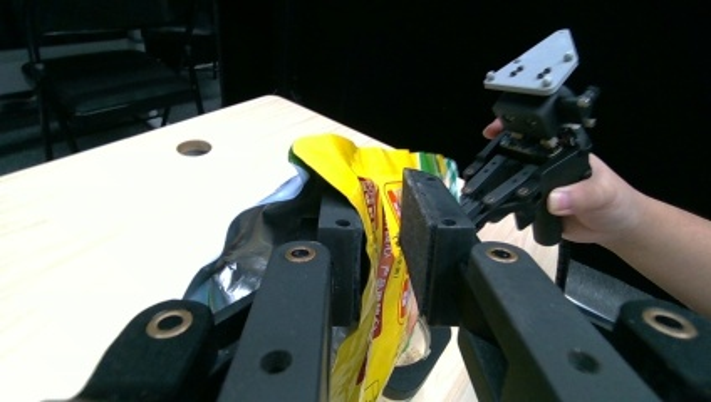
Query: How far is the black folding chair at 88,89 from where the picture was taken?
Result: about 106.2 cm
